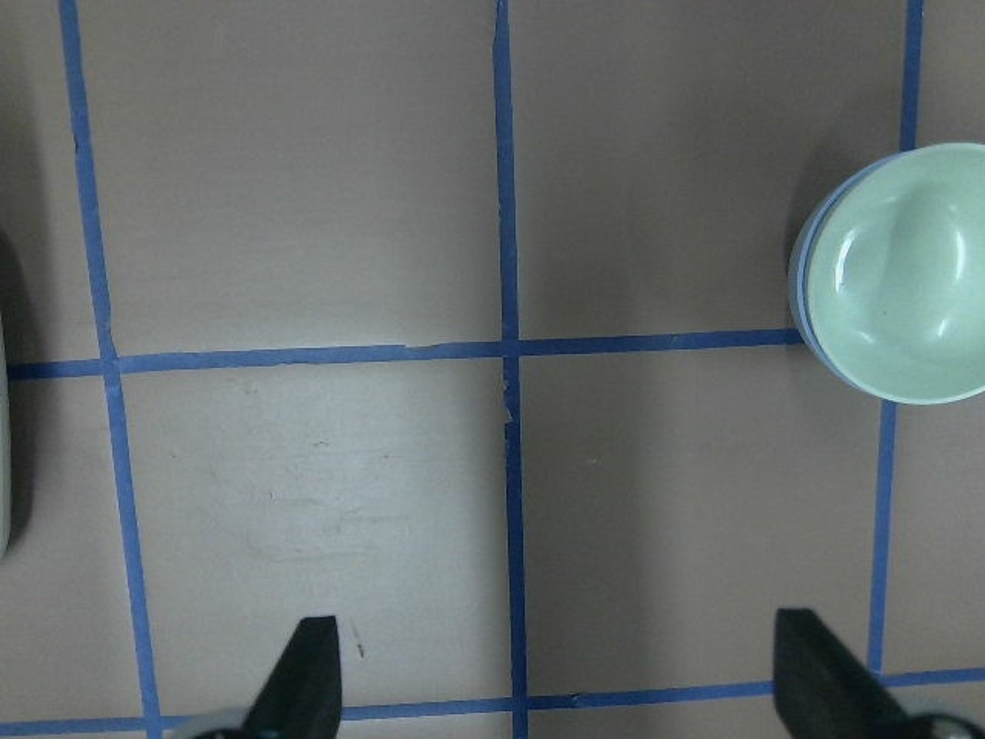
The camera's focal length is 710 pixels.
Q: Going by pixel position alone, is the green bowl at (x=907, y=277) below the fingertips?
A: No.
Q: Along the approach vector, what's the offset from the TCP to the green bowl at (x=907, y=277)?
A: 27.8 cm forward.
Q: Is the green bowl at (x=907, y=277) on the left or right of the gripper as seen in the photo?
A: Right!
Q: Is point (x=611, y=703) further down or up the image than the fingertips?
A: Down.
